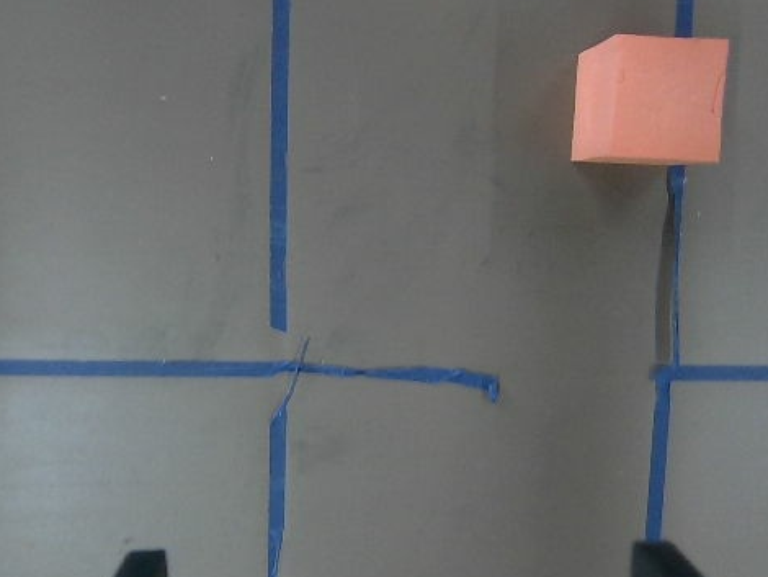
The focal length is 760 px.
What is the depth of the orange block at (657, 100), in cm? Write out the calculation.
Actual size ≈ 7.7 cm
Endpoints: (576, 97), (721, 103)
Size in the image = √((721 − 576)² + (103 − 97)²) = 145 px
Distance from the camera = focal length × actual size / size in the image = 760 × 7.7 / 145 = 40.4 cm
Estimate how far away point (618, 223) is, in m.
0.458
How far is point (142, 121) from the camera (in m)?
0.444
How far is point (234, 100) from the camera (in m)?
0.444
